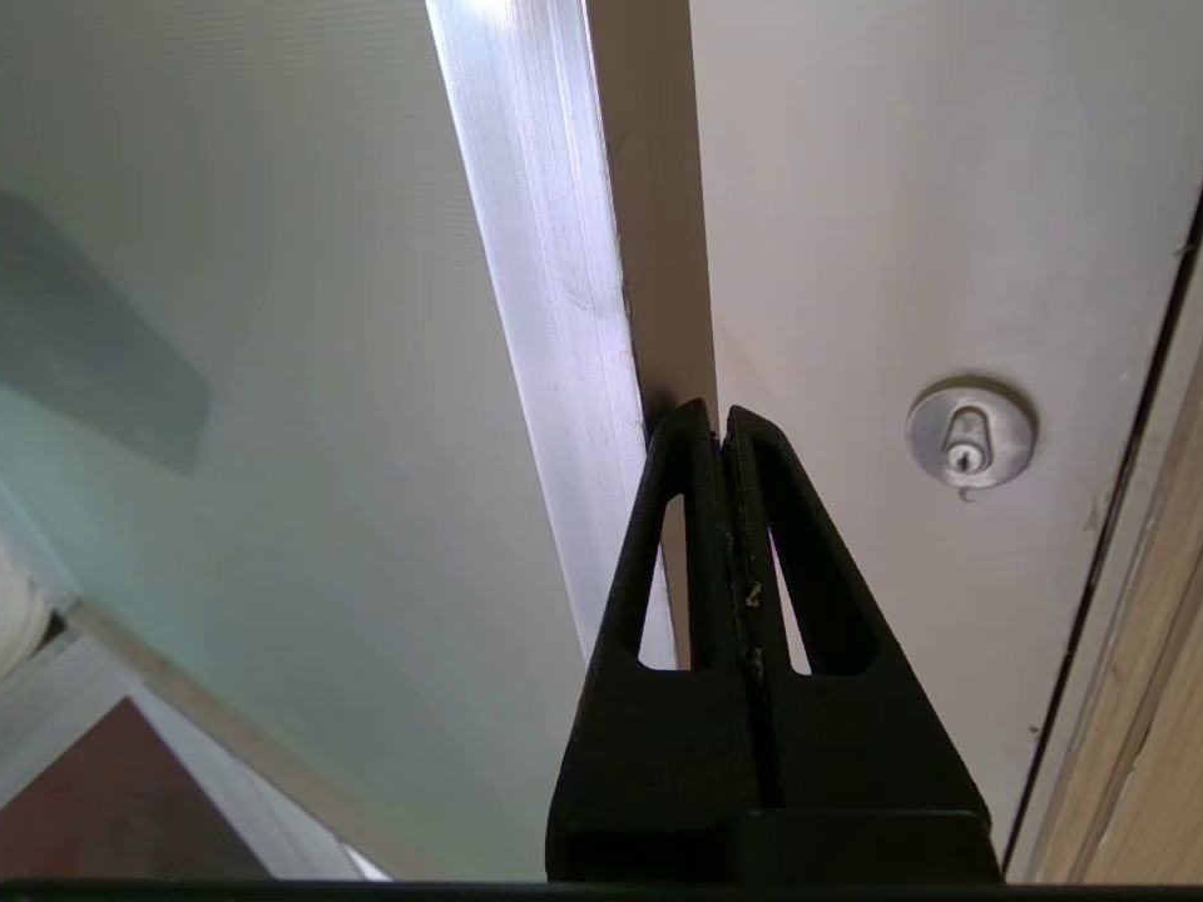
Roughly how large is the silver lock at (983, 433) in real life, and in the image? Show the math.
Real size ≈ 4.8 cm
Edge pixels: (906, 433), (1034, 433)
Size in the image = 1034 − 906 = 128 px
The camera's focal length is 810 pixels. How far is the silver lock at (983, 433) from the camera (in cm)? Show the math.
Depth = focal length × real size / size in the image = 810 × 4.8 / 128 = 30.4 cm
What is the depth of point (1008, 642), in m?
0.37
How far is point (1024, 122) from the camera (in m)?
0.26
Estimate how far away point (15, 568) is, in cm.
61.2
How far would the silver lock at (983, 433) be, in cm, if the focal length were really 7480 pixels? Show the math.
Depth = focal length × real size / size in the image = 7480 × 4.8 / 128 = 280.5 cm
